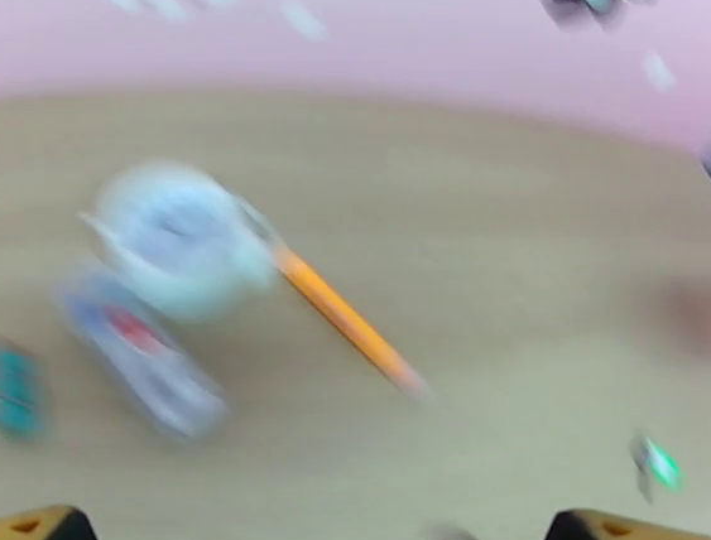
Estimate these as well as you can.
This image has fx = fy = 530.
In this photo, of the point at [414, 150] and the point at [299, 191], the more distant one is the point at [414, 150].
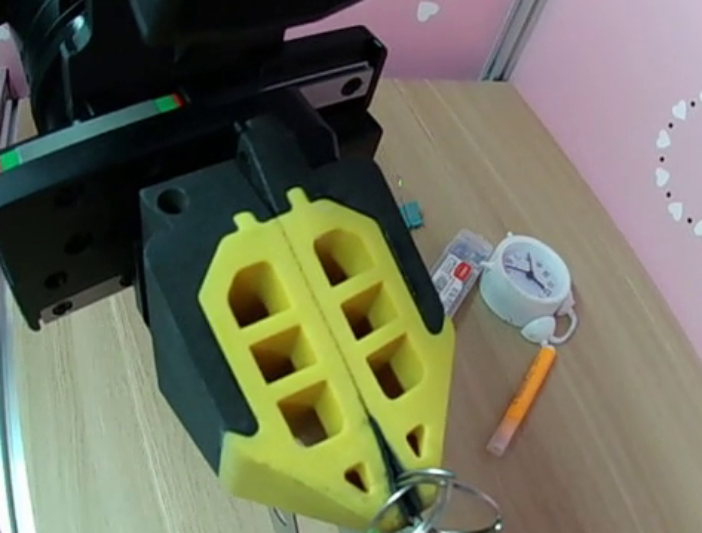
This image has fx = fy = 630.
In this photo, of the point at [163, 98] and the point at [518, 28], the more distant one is the point at [518, 28].
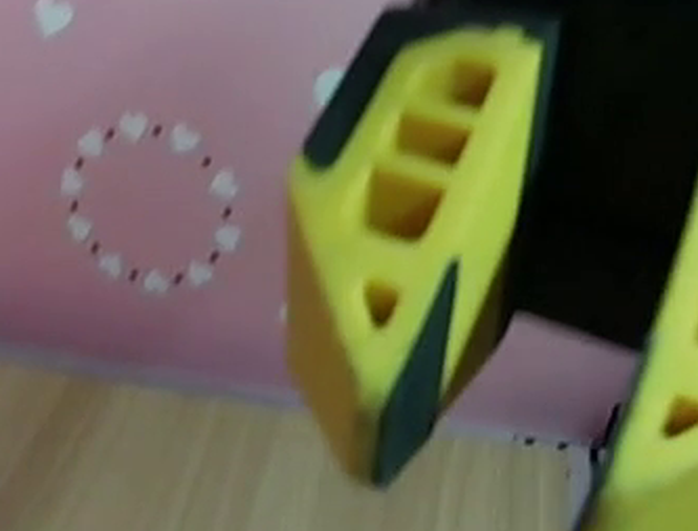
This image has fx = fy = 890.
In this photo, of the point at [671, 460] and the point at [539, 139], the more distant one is the point at [539, 139].
